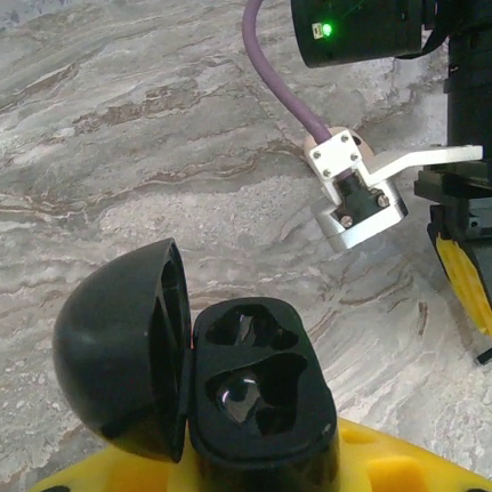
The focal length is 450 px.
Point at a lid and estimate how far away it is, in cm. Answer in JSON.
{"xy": [123, 324], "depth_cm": 5.9}
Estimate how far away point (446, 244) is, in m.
0.243
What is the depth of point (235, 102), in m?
0.399
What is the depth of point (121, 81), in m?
0.417
